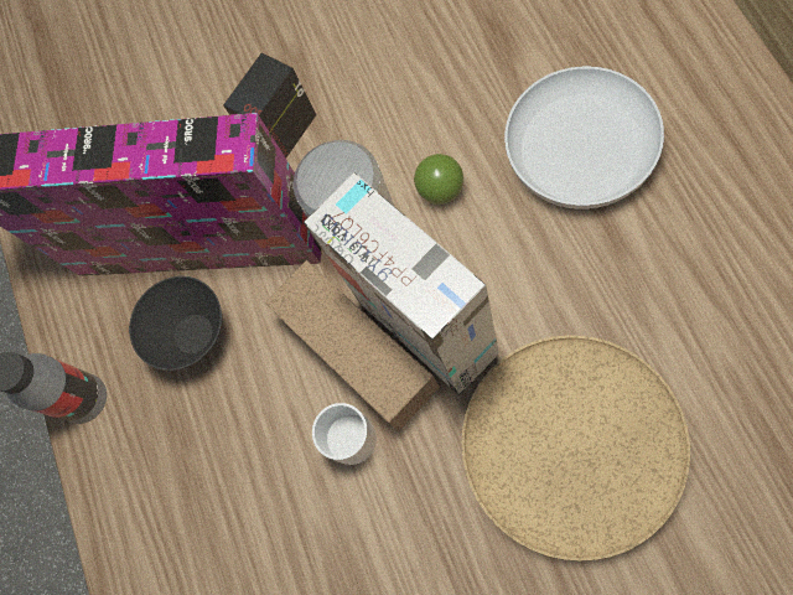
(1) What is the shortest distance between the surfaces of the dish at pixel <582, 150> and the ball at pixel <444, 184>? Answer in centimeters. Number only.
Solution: 4
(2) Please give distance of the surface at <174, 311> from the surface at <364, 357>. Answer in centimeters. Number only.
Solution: 19
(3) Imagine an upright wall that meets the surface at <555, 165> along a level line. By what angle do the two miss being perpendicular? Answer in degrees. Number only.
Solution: 0
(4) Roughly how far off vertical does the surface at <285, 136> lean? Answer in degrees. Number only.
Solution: 0
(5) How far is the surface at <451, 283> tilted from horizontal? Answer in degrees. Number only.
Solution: 0
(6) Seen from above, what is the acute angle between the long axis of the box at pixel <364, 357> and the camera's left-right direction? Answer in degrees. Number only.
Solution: 44
